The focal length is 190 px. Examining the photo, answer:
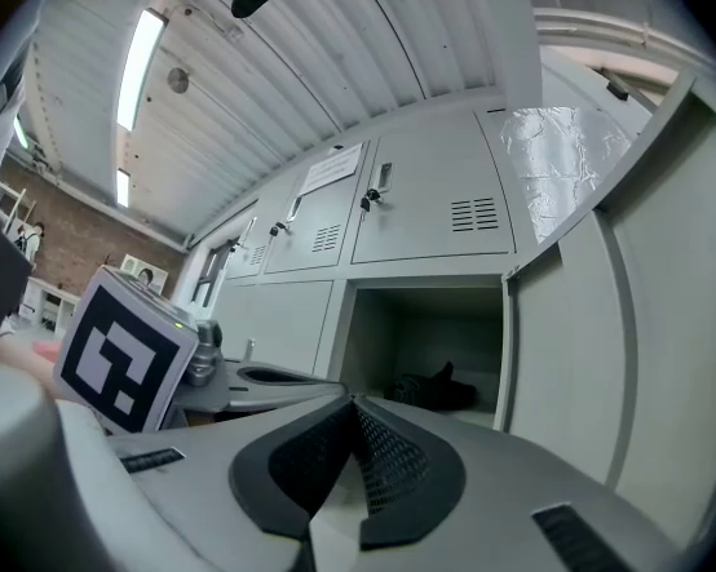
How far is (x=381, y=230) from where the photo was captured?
13.36 inches

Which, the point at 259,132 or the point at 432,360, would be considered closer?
the point at 432,360

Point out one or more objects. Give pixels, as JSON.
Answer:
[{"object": "umbrella", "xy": [433, 386]}]

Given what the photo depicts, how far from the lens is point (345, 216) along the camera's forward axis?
40.6cm

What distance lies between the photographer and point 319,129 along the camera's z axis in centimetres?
142.3

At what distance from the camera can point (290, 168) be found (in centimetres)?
167.0

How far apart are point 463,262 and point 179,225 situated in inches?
197.29

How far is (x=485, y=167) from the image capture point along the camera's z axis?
0.28 metres

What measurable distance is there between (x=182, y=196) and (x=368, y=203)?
3619mm

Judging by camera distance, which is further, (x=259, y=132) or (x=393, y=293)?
(x=259, y=132)

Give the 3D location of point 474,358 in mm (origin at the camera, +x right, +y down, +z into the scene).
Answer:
(341, 208, 499)

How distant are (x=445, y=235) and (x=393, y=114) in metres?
1.51

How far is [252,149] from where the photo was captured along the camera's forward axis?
1616mm

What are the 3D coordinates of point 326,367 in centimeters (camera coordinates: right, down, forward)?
(-5.0, 12.8, 29.1)

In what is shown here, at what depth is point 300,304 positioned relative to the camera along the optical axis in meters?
0.38

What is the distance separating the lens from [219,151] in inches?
63.85

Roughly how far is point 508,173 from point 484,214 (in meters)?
0.10

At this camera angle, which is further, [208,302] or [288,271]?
[208,302]
